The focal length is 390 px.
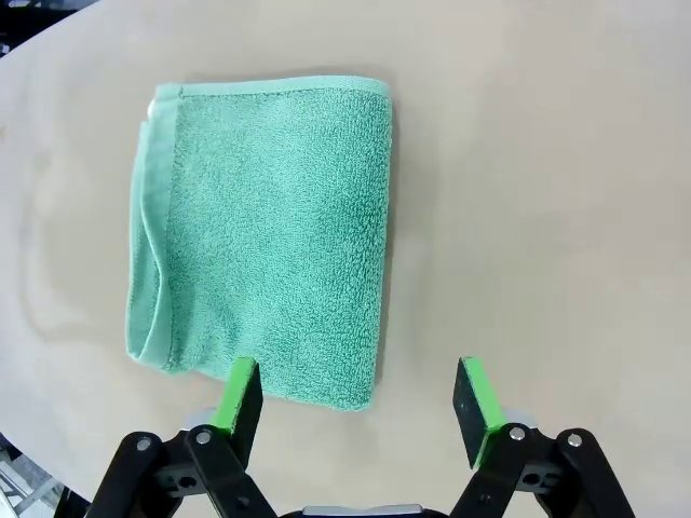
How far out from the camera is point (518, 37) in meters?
0.17

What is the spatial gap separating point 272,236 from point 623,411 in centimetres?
25.2

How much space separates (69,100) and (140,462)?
0.33 meters

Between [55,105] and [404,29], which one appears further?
[55,105]

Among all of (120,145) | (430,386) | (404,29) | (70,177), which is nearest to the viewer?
(404,29)

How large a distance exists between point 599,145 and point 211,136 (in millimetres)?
228

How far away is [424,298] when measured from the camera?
22.0 cm

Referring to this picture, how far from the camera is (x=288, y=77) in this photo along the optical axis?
212 millimetres

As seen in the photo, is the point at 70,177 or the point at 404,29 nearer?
the point at 404,29

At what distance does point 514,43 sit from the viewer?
176 millimetres

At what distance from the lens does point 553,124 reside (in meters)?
0.18

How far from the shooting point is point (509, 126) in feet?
0.62

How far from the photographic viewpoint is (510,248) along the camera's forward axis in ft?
0.66

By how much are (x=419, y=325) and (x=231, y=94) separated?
7.08 inches

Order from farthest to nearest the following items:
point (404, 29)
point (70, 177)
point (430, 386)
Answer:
point (70, 177)
point (430, 386)
point (404, 29)

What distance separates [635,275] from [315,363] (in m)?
0.20

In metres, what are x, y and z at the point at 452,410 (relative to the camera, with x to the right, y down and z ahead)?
(0.067, 0.090, 0.231)

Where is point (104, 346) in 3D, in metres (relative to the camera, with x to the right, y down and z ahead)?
(-0.222, 0.072, 0.305)

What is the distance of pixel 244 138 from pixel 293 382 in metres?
0.15

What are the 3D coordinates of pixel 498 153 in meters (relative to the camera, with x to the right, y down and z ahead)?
(0.080, -0.061, 0.192)

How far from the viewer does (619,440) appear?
20.4cm

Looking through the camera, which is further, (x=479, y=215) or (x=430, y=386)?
(x=430, y=386)

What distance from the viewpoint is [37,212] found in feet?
0.98
